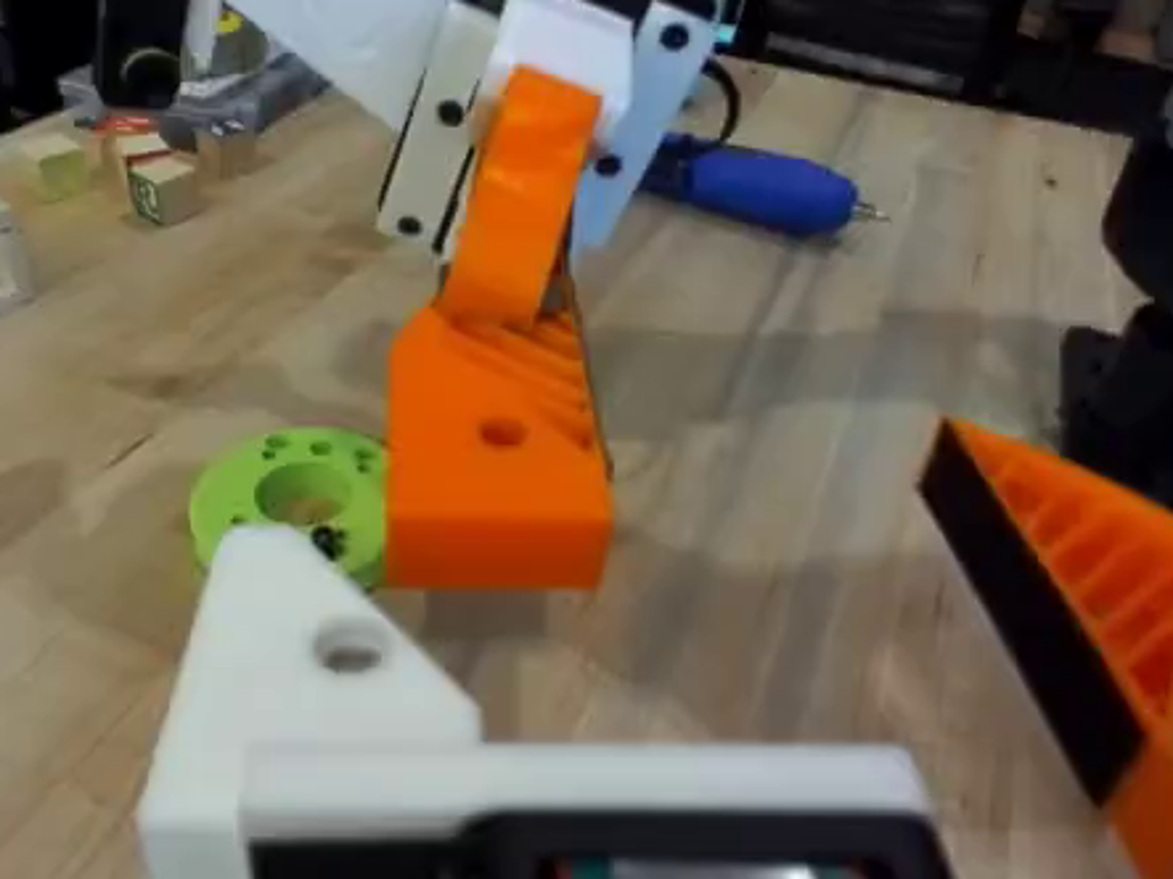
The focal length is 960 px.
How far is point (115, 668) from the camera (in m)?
0.336
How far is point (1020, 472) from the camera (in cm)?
14.2
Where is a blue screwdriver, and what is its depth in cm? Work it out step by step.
Location: (766, 189)
Edges: (757, 222), (777, 153)
Apparent size = sqrt((777 - 757)^2 + (222 - 153)^2) = 72 px
Physical size: about 4.5 cm
Depth = focal length * physical size / apparent size = 960 * 4.5 / 72 = 60.0 cm
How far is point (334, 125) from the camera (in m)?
0.735
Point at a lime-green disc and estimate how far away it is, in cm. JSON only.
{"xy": [303, 477], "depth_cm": 40.0}
